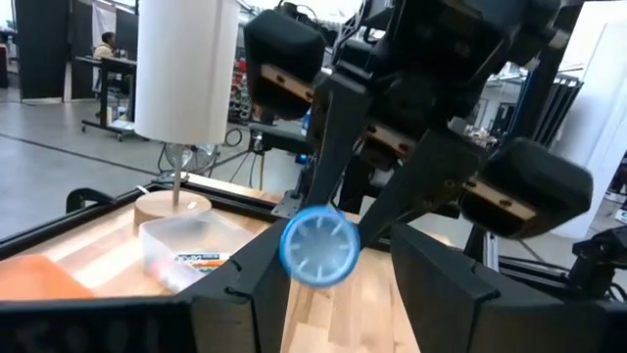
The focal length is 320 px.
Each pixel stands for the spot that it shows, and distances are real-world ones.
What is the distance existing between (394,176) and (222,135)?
1.594 feet

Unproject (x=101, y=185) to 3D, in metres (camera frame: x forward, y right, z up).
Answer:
(2.544, -1.738, -0.052)

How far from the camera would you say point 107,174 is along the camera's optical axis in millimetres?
2765

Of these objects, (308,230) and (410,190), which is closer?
(308,230)

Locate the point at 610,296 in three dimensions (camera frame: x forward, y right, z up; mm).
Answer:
(630, 590, -235)

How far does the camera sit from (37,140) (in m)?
3.15

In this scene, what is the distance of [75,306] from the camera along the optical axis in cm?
3.5

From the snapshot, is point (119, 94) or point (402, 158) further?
point (119, 94)

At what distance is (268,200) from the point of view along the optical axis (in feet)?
2.58

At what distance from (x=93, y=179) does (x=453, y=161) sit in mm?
3116

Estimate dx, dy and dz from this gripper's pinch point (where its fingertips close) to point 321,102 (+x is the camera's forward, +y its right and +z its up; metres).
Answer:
(0.051, -0.007, 0.058)

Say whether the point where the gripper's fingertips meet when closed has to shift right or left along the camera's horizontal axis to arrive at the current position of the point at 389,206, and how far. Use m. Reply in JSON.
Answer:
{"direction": "right", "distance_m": 0.023}

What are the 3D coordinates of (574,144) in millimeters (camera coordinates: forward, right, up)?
(3073, 2529, 341)

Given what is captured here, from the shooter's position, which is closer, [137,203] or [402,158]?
[402,158]

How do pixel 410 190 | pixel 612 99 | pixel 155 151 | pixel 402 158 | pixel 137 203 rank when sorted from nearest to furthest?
pixel 410 190 < pixel 402 158 < pixel 137 203 < pixel 612 99 < pixel 155 151

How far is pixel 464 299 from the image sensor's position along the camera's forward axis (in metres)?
0.06

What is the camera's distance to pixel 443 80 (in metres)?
0.16

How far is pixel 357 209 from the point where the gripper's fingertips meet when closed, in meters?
0.92

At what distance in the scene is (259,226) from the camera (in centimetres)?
66.7

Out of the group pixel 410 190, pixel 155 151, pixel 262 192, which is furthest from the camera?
pixel 155 151

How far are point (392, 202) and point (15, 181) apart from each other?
311.0 centimetres

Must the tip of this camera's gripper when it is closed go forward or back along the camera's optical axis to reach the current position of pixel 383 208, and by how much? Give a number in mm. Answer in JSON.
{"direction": "forward", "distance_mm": 32}

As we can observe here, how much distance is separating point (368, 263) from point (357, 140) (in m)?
0.51

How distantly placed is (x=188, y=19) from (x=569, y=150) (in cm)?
377.6

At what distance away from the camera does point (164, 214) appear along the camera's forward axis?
567 millimetres

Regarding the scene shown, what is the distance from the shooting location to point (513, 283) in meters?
0.07

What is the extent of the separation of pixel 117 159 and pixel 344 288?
10.931 ft
